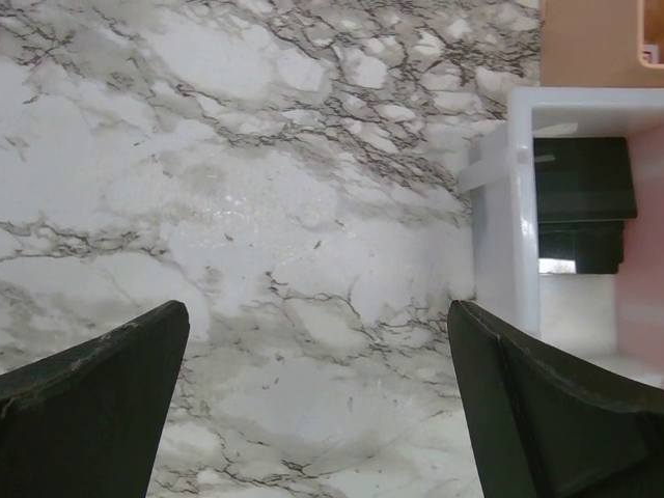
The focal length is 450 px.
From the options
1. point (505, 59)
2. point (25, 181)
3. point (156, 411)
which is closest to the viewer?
point (156, 411)

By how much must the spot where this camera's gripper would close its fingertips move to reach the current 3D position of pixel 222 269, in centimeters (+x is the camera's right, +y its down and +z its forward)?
(-6.4, -0.8, 13.2)

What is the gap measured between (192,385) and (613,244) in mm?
283

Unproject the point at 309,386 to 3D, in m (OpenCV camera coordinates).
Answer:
(-0.014, 0.087, 0.284)

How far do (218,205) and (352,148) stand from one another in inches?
3.63

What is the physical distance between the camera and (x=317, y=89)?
0.29m

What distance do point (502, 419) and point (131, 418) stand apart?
3.43 inches

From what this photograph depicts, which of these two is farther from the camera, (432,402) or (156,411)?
(432,402)

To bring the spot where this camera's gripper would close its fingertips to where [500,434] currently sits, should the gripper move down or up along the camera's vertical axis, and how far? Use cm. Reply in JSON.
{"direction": "down", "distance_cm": 2.3}

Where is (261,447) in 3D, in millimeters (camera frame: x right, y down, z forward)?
(-44, 125, 280)

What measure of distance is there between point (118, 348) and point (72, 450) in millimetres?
24

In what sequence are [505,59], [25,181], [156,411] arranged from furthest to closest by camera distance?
[505,59]
[25,181]
[156,411]

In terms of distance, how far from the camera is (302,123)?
0.29 m

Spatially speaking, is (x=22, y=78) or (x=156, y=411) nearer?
(x=156, y=411)

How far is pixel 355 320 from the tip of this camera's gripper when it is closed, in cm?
14.2

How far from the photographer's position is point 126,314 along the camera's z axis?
275 millimetres

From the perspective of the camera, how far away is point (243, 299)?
0.923ft

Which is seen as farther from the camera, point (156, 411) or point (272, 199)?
point (272, 199)

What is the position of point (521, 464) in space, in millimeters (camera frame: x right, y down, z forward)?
(40, 45, 92)

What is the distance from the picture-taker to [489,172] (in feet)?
0.81

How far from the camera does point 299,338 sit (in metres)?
0.28

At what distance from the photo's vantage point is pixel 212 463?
0.28 m

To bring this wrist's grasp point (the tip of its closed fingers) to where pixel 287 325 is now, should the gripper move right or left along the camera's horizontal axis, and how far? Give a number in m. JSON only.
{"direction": "left", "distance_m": 0.024}

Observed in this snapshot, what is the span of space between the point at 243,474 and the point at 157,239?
0.16 metres

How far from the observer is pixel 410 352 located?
0.951ft

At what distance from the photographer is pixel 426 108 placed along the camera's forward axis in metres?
0.29

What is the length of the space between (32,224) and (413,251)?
0.23 meters
